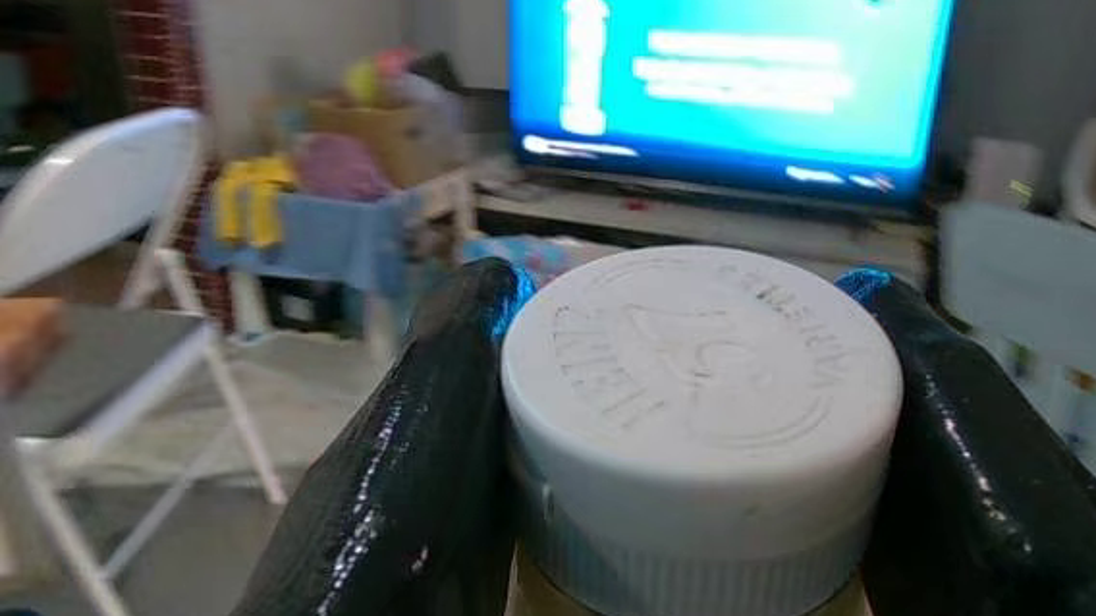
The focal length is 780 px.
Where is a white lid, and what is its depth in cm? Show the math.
Pixel: (705, 396)
Edge pixels: (516, 441), (890, 441)
Span in the image = 890 - 516 = 374 px
True span ≈ 3.1 cm
Depth = focal length × true span / span in the image = 780 × 3.1 / 374 = 6.5 cm
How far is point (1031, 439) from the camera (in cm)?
6.3
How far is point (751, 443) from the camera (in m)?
0.063
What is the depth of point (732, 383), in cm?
6.9
